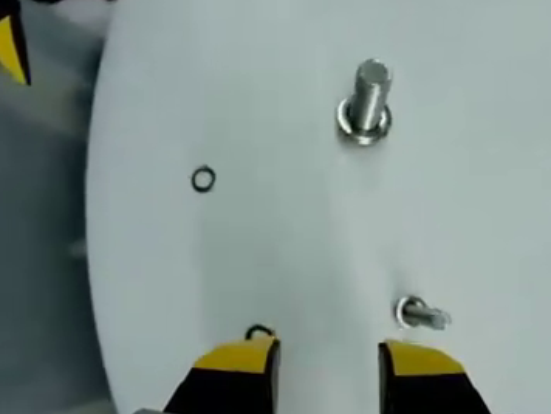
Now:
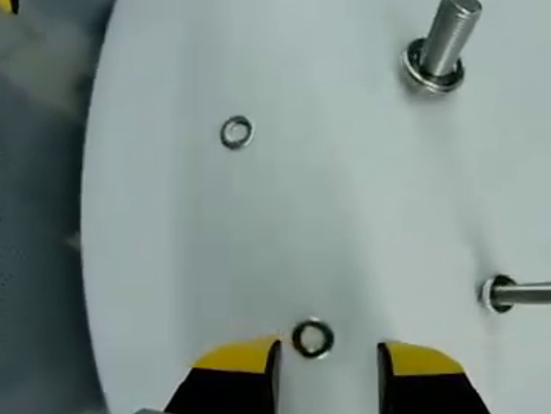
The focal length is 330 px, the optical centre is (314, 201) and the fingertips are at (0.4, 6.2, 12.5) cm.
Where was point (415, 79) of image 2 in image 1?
[346, 133]
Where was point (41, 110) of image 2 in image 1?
[47, 138]
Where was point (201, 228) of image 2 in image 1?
[181, 252]
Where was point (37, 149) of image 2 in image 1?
[44, 172]
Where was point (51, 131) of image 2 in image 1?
[56, 153]
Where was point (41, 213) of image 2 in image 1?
[50, 227]
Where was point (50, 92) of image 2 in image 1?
[54, 122]
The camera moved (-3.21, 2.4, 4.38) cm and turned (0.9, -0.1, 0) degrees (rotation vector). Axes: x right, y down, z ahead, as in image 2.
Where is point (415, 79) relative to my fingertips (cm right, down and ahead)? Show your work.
Same point in image 1: (346, 133)
Lens distortion: too large to triangulate
Estimated depth ~ 16.0 cm
Right of the camera ~ 5.3 cm
Down from the camera ~ -6.4 cm
From the fingertips = (right, down, depth) - fingertips = (5.3, -6.4, 16.0) - (0.4, 6.2, 12.5) = (4.9, -12.6, 3.5) cm
Between the fingers? no
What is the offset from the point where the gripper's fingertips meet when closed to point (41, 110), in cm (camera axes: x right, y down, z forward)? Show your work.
Same point in image 1: (47, 138)
Lens distortion: too large to triangulate
Estimated depth ~ 16.1 cm
Right of the camera ~ -18.7 cm
Down from the camera ~ -6.2 cm
From the fingertips = (right, down, depth) - fingertips = (-18.7, -6.2, 16.1) - (0.4, 6.2, 12.5) = (-19.1, -12.4, 3.6) cm
Between the fingers? no
